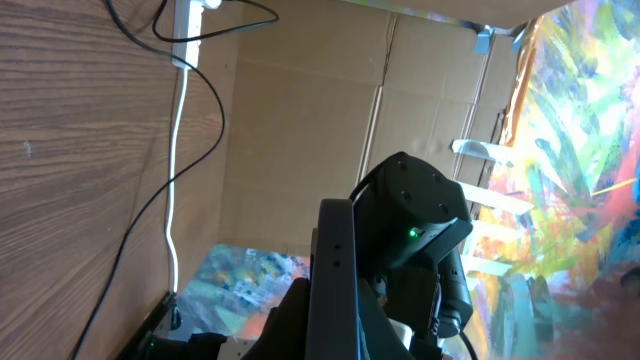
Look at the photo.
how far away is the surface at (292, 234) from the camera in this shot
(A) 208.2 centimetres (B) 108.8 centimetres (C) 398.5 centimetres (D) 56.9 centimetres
B
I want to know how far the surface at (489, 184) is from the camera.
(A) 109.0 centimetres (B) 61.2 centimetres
A
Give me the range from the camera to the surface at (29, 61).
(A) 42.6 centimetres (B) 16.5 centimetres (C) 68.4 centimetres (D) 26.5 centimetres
D
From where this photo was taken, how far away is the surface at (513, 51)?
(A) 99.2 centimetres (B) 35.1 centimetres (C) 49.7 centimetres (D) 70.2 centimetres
A
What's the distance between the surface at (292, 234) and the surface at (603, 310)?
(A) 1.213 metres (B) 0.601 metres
A
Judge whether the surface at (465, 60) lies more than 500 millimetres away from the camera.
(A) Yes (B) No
A
